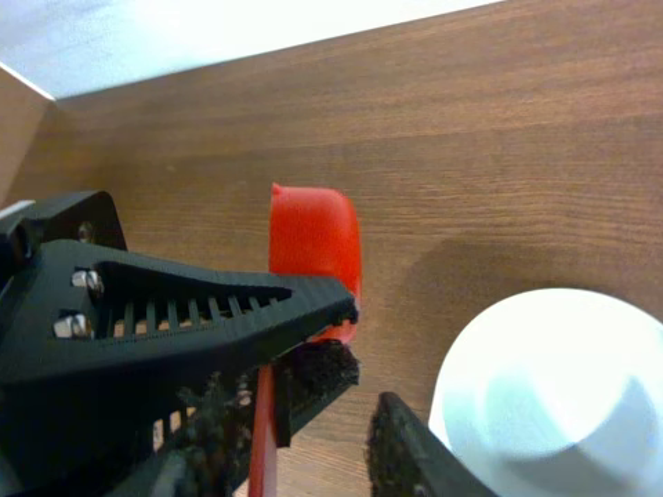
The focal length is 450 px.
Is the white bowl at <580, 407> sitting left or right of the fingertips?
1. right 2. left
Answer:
1.
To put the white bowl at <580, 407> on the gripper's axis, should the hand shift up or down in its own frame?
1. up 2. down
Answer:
2.
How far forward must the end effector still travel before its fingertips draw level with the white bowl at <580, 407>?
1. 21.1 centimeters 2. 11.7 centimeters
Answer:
2.
